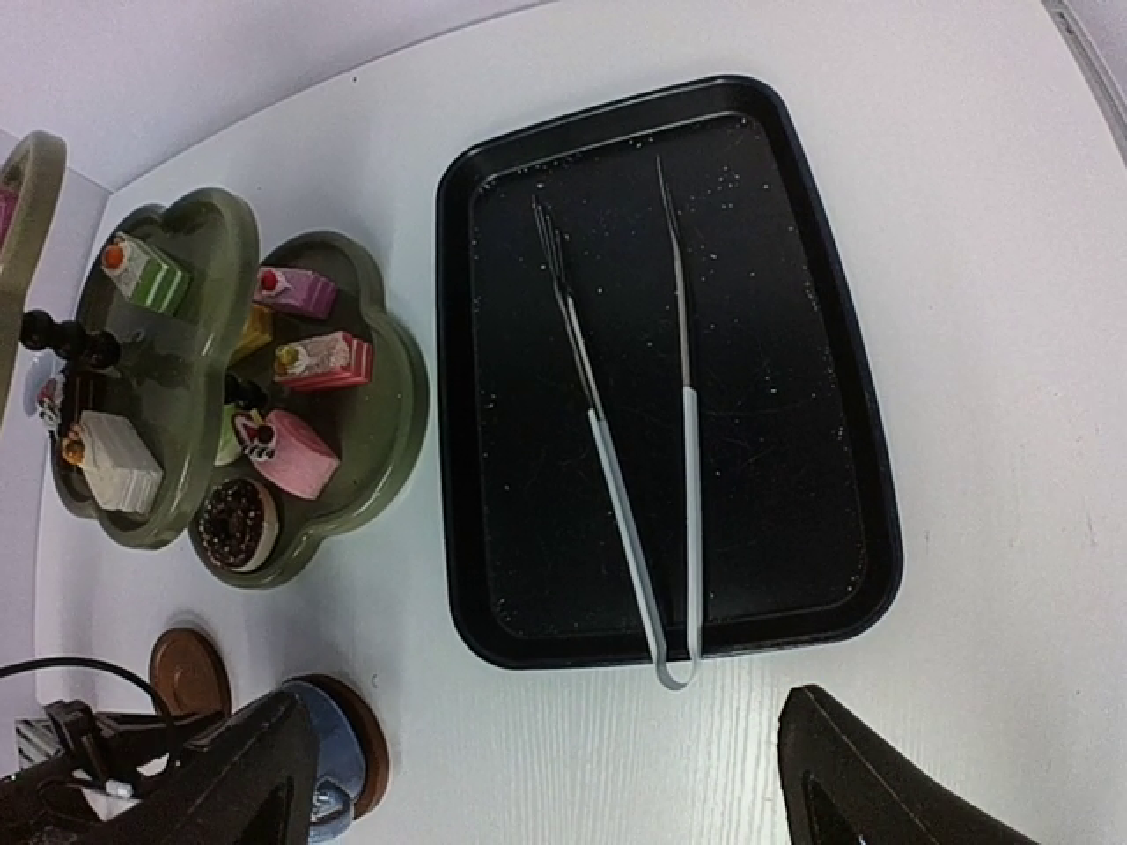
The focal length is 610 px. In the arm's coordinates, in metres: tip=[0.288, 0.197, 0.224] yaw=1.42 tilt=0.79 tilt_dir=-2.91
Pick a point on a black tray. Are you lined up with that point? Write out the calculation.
Black tray: at (803, 553)
Where the gripper would land, going straight down: (694, 632)
Gap right in the picture ≈ 0.054 m
Gap up in the picture ≈ 0.035 m
Picture right, in the arm's axes = (cos(yaw), sin(yaw)) = (cos(1.42), sin(1.42)) = (0.150, 0.989)
Picture up, in the arm's axes = (-sin(yaw), cos(yaw)) = (-0.989, 0.150)
Move = gap right × picture right + gap up × picture up = 0.054 × (0.150, 0.989) + 0.035 × (-0.989, 0.150) = (-0.027, 0.059) m
Target = tip + move = (0.288, 0.197) + (-0.027, 0.059) = (0.261, 0.256) m
Distance to move = √((-0.027)² + 0.059²) = 0.065 m
Lined up (within 0.02 m)? 0.065 ≥ 0.02, so no
